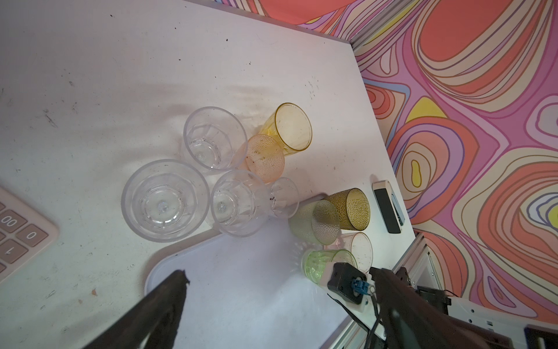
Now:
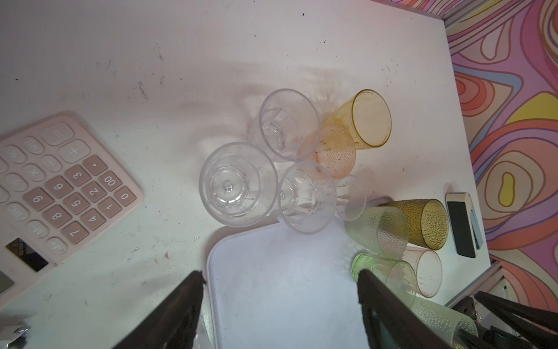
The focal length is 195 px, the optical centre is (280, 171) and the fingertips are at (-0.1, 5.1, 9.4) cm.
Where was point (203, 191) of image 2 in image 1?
[131, 215]
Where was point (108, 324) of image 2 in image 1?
out of view
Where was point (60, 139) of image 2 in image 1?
out of view
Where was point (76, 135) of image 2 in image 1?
out of view
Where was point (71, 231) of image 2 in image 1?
out of view
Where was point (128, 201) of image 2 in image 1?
[36, 240]
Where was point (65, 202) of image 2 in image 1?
out of view
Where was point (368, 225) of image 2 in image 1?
[303, 220]
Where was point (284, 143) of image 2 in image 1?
[219, 157]
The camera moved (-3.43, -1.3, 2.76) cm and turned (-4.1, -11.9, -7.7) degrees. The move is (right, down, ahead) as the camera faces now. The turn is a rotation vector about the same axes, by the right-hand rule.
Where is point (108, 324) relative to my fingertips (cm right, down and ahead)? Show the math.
Same point in image 1: out of view, so can't triangulate
Depth by eye ≈ 21.8 cm
Right of the camera ≈ -19.3 cm
Down from the camera ≈ 16.0 cm
Offset = (right, down, depth) - fingertips = (-19.3, 16.0, 21.8) - (-0.1, 5.1, 9.4) = (-19.2, 10.9, 12.4) cm
If I closed now, would that point be between the fingertips? no
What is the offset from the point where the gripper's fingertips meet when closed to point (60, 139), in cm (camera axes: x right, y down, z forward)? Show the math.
Same point in image 1: out of view, so can't triangulate
Depth by eye ≈ 20.3 cm
Right of the camera ≈ -23.0 cm
Down from the camera ≈ -3.2 cm
Offset = (right, down, depth) - fingertips = (-23.0, -3.2, 20.3) - (-0.1, 5.1, 9.4) = (-22.9, -8.3, 10.9) cm
If I closed now, would that point be between the fingertips? no
